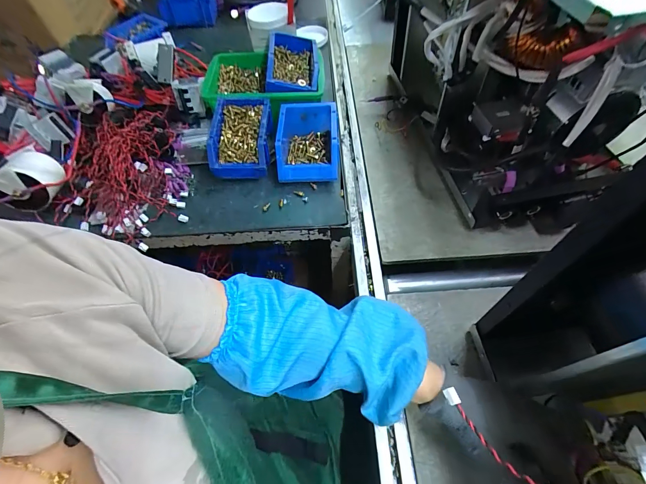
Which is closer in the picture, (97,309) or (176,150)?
(97,309)

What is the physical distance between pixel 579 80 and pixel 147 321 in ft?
2.129

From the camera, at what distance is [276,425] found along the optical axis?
45.6 cm

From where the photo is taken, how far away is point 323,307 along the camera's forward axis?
0.342 meters

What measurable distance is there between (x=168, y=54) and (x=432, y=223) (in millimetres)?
655

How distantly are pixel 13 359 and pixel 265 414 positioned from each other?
1.144 ft

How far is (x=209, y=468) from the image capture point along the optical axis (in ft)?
0.724

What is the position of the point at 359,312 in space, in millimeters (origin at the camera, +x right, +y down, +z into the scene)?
(39, 76, 342)

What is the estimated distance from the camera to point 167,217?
546 millimetres

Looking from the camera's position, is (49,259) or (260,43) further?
(260,43)

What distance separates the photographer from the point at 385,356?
1.048ft

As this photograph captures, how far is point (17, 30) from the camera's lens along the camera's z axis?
850mm

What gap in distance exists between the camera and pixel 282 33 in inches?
27.83

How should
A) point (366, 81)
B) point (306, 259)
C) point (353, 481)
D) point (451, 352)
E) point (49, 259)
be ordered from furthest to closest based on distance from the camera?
point (306, 259) > point (366, 81) > point (353, 481) > point (451, 352) > point (49, 259)

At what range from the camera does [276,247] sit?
3.064 ft

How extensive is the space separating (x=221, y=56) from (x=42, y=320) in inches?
29.19

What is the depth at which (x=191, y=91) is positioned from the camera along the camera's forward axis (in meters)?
0.657

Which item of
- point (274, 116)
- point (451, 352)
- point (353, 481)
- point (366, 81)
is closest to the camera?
point (451, 352)

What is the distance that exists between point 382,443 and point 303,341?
0.621ft

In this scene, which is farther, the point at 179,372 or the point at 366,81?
the point at 366,81

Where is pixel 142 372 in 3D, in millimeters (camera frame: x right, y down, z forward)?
(-120, 87, 211)

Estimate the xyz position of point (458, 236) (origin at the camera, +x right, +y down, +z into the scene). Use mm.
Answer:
(229, -10, 537)

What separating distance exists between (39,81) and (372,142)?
692 millimetres
